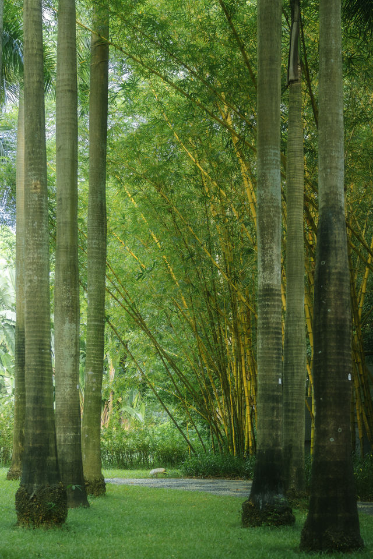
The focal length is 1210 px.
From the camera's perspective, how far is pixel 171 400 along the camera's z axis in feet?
89.4

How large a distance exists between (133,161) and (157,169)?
79cm

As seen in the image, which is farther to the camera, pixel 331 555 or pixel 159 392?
pixel 159 392

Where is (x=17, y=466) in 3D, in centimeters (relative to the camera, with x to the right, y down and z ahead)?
(-243, 270, 1745)

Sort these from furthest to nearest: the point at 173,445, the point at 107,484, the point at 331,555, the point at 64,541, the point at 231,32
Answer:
the point at 173,445, the point at 107,484, the point at 231,32, the point at 64,541, the point at 331,555

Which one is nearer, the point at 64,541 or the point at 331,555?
the point at 331,555

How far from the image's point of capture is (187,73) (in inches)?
520

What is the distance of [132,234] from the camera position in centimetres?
1831

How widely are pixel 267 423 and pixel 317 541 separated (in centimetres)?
215

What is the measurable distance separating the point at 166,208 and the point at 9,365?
72.7ft

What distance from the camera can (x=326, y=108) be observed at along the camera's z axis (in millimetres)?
8234

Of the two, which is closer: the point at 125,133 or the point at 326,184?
the point at 326,184

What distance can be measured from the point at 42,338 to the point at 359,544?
11.5 ft

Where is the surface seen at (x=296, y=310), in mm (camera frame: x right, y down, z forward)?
(1030, 287, 11344)

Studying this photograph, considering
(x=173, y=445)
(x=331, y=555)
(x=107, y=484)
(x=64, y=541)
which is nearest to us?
(x=331, y=555)

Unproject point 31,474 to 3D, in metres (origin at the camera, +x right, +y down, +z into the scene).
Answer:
(-1.21, 1.53, 9.49)

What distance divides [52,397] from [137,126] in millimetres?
9119

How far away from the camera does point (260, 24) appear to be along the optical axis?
9.97 m

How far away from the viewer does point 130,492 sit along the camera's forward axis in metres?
14.6

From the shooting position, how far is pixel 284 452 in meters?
11.4

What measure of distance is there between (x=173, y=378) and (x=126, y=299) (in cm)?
381

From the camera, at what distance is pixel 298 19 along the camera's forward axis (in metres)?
10.0

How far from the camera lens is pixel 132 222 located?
17703mm
